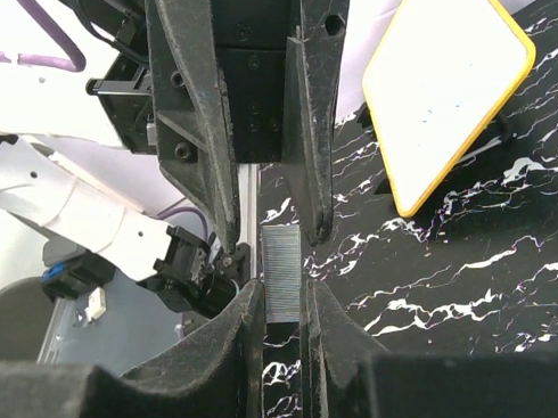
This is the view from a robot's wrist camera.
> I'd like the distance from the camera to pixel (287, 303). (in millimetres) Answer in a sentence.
The distance between the lens and pixel (287, 303) is 146 mm.
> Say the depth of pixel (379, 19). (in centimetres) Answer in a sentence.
The camera sees pixel (379, 19) at a depth of 65.8 cm.
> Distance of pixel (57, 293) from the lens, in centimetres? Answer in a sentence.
Along the camera's viewing axis, pixel (57, 293) is 95.6 cm out.
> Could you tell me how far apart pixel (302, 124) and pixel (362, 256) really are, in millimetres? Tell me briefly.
Straight-line distance, pixel (302, 124) to pixel (362, 256): 397 mm.
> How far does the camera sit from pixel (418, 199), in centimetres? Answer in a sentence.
The distance between the lens and pixel (418, 199) is 47.0 cm.
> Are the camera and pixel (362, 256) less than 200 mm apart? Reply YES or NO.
NO
